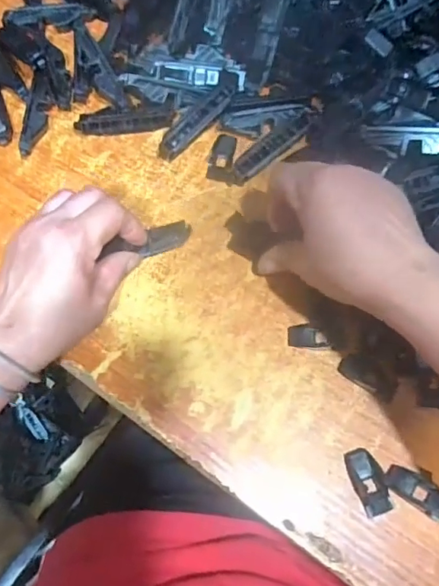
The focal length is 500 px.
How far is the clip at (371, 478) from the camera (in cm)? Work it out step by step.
Edge pixels: (356, 448), (382, 514)
Actual size ≈ 4.8 cm
Size in the image = √((382 - 356)² + (514 - 448)²) = 71 px
Depth = focal length · actual size / size in the image = 500 · 4.8 / 71 = 33.8 cm
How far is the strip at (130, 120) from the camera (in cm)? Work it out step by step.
Edge pixels: (74, 123), (173, 119)
Actual size ≈ 8.3 cm
Size in the image = √((173 - 74)² + (123 - 119)²) = 99 px
Depth = focal length · actual size / size in the image = 500 · 8.3 / 99 = 41.9 cm
